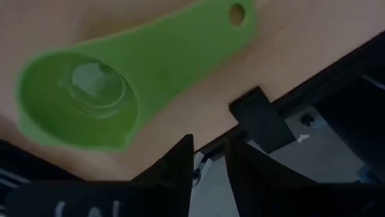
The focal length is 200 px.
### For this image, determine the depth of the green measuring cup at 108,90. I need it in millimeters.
129 millimeters.

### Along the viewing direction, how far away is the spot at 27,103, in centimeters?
10.4 centimeters.

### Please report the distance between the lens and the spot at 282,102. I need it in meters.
0.142 meters.

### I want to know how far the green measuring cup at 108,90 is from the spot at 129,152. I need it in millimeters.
67 millimeters.

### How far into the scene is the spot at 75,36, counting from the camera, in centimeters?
11.5 centimeters.

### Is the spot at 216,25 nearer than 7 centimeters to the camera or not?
Nope.

